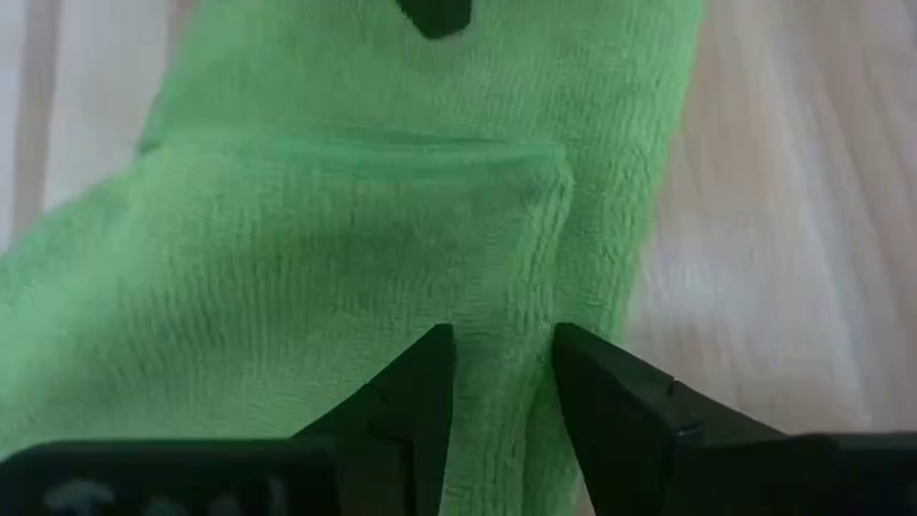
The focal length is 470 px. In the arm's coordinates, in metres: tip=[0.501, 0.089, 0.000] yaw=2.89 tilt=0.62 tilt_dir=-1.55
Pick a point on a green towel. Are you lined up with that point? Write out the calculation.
Green towel: pixel (538, 287)
Where the gripper would land if lowered straight down: (504, 339)
Gap right in the image ≈ 0.008 m
Gap up in the image ≈ 0.011 m
Image right, in the arm's axes = (cos(yaw), sin(yaw)) = (cos(2.89), sin(2.89)) = (-0.969, 0.249)
Image up, in the arm's axes = (-sin(yaw), cos(yaw)) = (-0.249, -0.969)
Move = gap right × image right + gap up × image up = 0.008 × (-0.969, 0.249) + 0.011 × (-0.249, -0.969) = (-0.010, -0.009) m
Target = tip + move = (0.501, 0.089) + (-0.010, -0.009) = (0.491, 0.080) m
Length of the move = √((-0.010)² + (-0.009)²) = 0.013 m
Lined up (within 0.02 m)? 0.013 < 0.02, so yes
